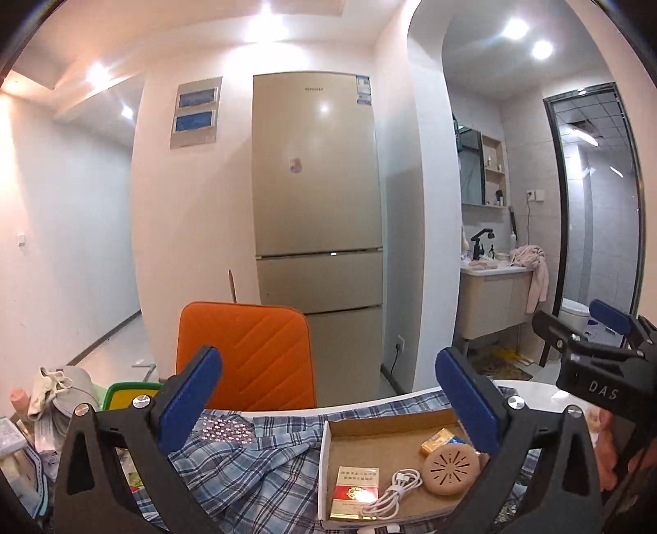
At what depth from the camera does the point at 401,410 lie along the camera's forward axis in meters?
0.420

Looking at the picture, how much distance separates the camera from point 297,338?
0.498 metres

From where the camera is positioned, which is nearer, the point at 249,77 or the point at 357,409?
the point at 357,409

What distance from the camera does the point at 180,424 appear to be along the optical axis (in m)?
0.064

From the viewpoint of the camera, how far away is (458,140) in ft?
3.780

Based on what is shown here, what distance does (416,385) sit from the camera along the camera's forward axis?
130.5cm

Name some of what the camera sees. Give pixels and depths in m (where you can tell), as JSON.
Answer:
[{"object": "orange chair", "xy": [246, 353], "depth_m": 0.516}, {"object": "coiled white cable", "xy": [394, 493]}, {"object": "blue plaid shirt", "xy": [263, 464], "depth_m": 0.277}, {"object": "open cardboard box", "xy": [329, 464], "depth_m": 0.296}, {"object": "red-and-gold pack", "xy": [355, 487], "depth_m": 0.235}, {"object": "tall beige fridge", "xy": [316, 230], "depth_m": 0.971}]

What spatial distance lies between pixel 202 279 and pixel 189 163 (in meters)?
0.721

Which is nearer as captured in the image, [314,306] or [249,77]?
[314,306]

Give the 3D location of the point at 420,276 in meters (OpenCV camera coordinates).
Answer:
(0.469, 0.010, 1.212)

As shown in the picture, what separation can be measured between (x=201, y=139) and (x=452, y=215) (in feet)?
4.940

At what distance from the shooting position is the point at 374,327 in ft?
3.557

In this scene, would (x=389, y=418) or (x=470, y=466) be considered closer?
(x=470, y=466)

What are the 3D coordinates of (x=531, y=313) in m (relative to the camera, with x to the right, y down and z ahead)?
(1.466, 0.283, 1.363)

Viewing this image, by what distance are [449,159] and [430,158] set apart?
12.2 cm

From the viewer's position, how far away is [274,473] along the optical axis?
278mm

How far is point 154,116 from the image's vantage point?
44.82 inches

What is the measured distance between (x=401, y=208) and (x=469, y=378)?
1.385 meters
